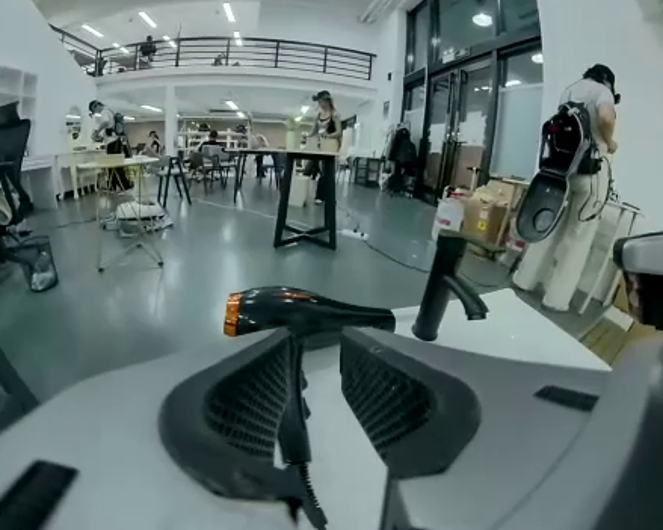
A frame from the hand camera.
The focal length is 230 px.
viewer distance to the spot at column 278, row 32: 13.0 feet
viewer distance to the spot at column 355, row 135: 19.2 feet
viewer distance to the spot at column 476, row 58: 7.4 feet
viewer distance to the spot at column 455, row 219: 6.8 feet
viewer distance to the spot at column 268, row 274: 4.6 feet
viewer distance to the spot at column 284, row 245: 5.8 feet
